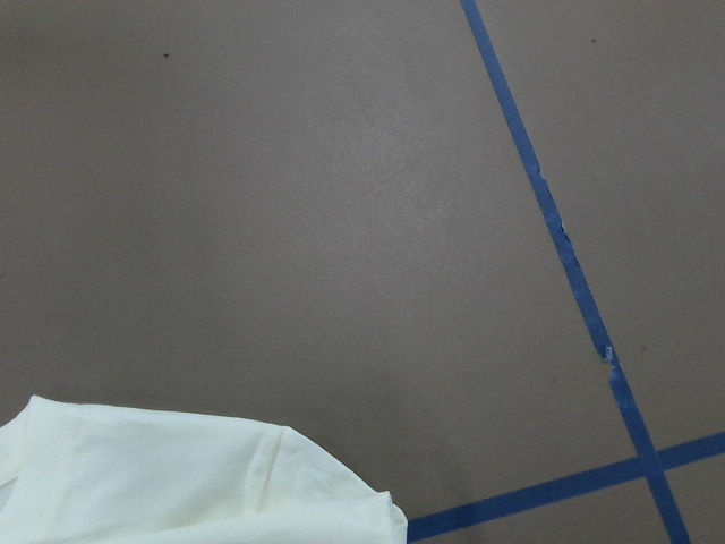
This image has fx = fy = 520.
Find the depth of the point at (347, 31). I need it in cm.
36.5 cm
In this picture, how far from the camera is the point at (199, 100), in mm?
345 mm
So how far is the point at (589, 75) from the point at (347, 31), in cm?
16.8 cm
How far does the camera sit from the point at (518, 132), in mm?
337 mm
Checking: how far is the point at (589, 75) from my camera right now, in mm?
352 mm
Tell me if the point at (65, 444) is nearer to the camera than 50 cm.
Yes
